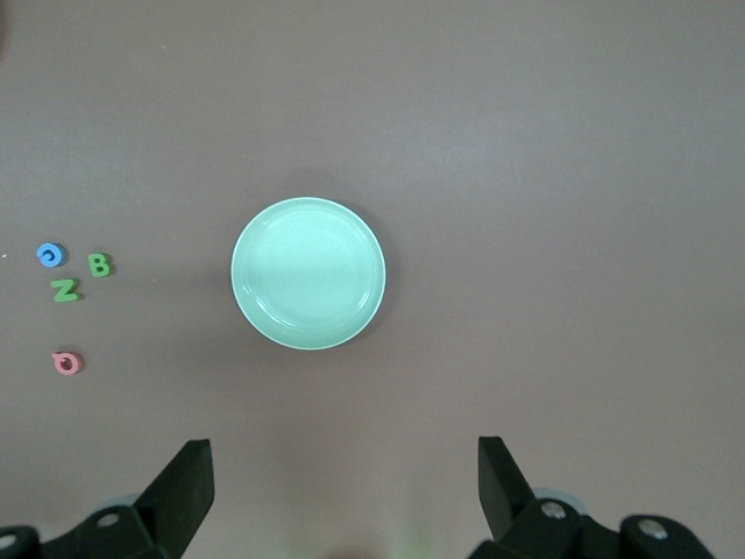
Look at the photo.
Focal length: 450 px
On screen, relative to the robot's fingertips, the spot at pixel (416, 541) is lower.
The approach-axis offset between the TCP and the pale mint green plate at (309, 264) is 44.0 centimetres.
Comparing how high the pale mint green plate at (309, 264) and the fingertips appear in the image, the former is higher.
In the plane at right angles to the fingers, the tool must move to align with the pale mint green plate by 7.2 centimetres to the left and 3.1 centimetres up.
